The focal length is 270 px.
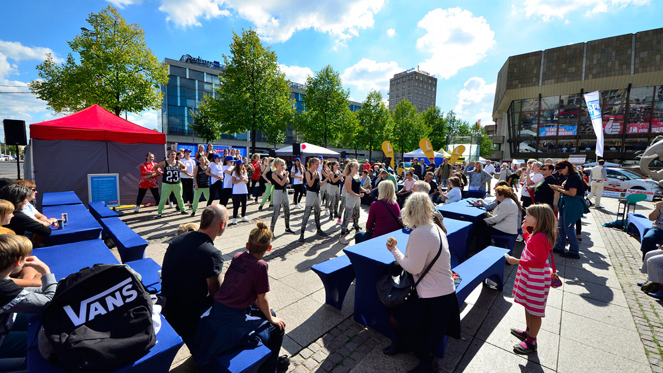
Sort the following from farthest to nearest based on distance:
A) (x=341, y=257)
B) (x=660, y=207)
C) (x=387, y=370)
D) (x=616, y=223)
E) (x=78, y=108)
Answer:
(x=78, y=108) → (x=616, y=223) → (x=660, y=207) → (x=341, y=257) → (x=387, y=370)

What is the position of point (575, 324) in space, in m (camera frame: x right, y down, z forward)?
(3.00, 1.70, 3.33)

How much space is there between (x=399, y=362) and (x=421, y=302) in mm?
792

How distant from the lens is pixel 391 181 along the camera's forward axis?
4246 millimetres

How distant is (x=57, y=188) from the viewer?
8.05 m

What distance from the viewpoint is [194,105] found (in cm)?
4781

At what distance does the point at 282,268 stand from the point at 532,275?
3.57 meters

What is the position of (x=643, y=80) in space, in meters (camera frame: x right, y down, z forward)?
(37.75, -12.82, 32.69)

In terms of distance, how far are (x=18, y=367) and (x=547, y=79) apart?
5037 centimetres

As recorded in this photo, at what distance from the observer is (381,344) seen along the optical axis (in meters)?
2.89

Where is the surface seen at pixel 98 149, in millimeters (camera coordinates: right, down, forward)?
(-7339, -1153, 8508)

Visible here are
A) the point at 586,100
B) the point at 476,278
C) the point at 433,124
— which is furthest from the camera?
the point at 433,124

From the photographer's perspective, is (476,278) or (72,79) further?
(72,79)

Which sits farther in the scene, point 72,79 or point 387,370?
point 72,79

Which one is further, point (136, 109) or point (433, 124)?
point (433, 124)

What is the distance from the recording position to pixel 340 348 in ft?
9.24

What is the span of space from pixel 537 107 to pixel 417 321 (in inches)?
1941

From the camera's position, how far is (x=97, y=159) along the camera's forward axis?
27.9ft

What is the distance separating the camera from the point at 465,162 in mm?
24969

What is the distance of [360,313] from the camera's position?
10.5 ft

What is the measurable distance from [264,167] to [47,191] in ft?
20.9

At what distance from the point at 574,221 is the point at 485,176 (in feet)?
16.1

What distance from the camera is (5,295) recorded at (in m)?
1.66
